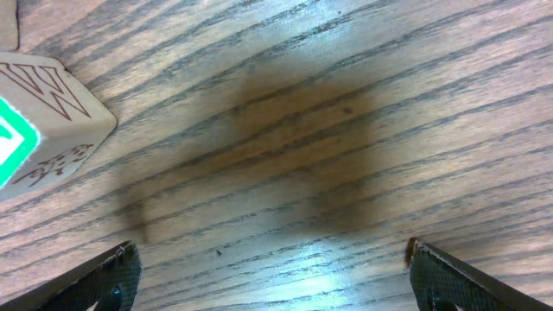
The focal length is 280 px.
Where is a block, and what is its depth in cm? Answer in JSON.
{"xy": [58, 122], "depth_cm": 7.3}
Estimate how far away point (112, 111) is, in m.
0.096
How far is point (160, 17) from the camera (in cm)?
8.8
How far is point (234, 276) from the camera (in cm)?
10.7
